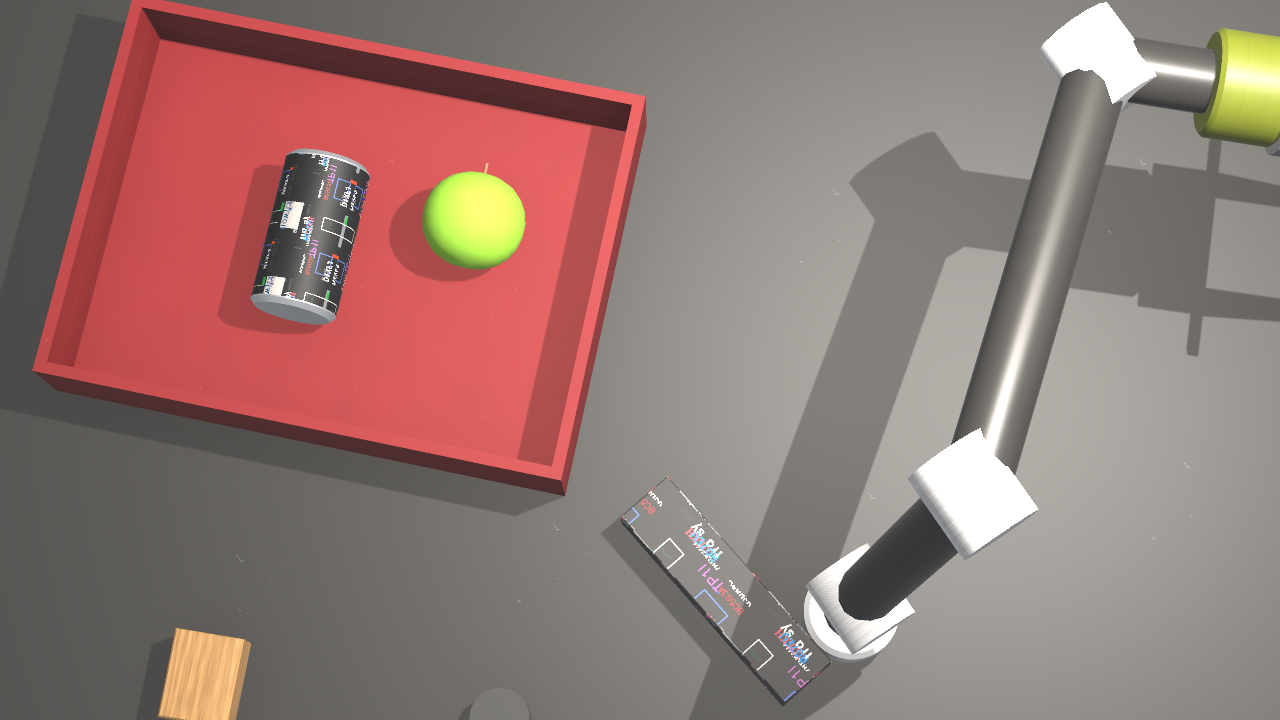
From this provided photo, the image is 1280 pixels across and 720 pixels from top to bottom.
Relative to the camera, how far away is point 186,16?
1857mm

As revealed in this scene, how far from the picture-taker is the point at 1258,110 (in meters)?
1.523

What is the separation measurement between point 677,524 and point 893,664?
0.194 m

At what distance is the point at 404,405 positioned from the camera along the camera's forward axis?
73.39 inches

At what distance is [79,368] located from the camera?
187.3 centimetres

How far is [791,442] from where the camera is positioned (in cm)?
185.8

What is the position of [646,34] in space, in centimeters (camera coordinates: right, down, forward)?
(0.5, -25.8, 192.8)

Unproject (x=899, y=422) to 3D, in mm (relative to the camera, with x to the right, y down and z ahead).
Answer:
(198, 48, 1861)

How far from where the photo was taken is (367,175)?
6.108 feet

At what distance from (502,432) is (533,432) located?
0.078ft

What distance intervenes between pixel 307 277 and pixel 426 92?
7.67 inches

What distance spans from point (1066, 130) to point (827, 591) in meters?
0.382

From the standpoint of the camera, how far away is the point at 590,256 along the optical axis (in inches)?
74.30

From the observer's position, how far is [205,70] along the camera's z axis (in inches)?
75.67
